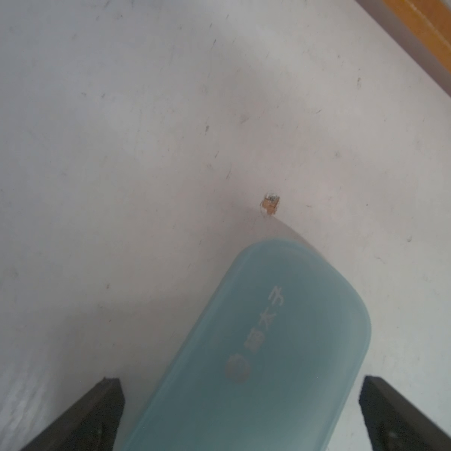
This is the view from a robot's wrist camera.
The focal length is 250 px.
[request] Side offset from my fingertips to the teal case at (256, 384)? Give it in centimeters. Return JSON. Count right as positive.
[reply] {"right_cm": 1.2}
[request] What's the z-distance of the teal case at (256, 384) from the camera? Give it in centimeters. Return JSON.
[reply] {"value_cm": 11.2}
